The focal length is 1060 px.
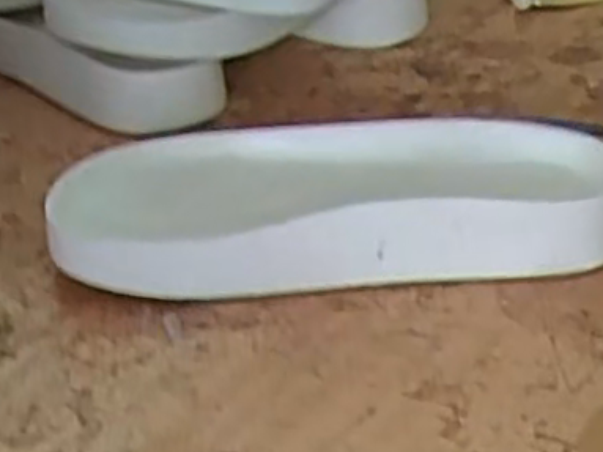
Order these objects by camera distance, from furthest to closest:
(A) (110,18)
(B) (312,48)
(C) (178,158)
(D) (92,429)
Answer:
(B) (312,48)
(A) (110,18)
(C) (178,158)
(D) (92,429)

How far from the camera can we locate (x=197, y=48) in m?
0.524

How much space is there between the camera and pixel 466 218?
40.6cm

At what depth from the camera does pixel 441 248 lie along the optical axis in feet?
1.359

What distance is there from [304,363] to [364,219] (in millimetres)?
61

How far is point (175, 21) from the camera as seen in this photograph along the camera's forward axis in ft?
1.702

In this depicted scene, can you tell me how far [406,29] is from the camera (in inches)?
24.39

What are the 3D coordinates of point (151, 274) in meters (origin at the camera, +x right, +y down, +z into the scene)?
(-0.057, 0.019, 0.408)

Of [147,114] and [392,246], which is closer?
[392,246]

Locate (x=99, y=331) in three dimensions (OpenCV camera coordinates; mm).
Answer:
(-75, 39, 400)

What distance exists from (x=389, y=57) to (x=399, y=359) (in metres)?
0.261

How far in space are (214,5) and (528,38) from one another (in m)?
0.210

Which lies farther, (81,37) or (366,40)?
(366,40)

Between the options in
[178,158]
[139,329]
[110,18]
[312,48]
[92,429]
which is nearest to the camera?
[92,429]

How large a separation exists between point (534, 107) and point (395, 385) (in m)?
0.239

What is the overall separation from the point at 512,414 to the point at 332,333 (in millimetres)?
74

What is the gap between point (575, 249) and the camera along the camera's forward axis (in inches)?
16.46

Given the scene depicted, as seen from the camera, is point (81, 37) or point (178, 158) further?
point (81, 37)

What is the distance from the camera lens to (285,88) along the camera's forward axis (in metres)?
0.575

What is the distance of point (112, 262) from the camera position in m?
0.403

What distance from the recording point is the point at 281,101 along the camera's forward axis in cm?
56.6

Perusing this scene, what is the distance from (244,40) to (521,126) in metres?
0.150

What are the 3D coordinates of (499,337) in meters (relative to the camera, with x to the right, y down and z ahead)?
(0.073, 0.041, 0.392)
